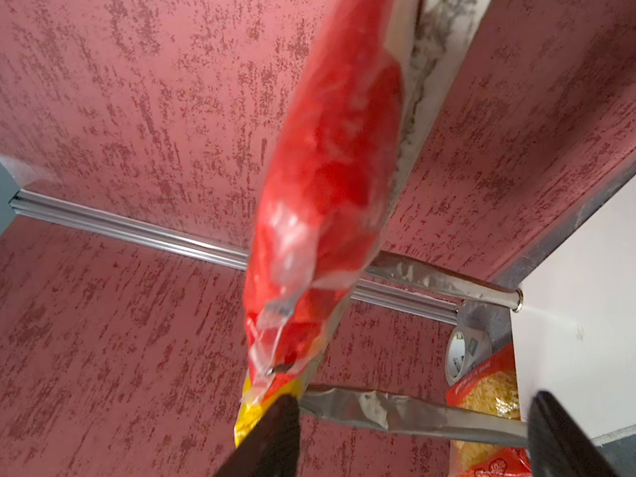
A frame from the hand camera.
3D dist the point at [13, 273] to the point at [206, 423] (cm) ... 44.9
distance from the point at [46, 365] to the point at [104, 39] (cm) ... 56.1
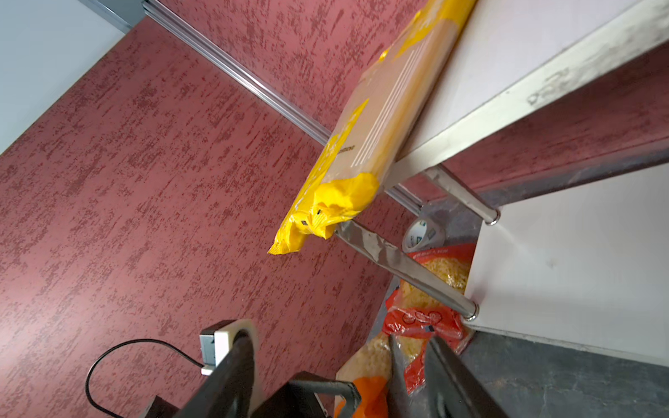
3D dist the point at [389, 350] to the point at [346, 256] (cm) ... 27.4
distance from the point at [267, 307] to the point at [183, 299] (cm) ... 20.2
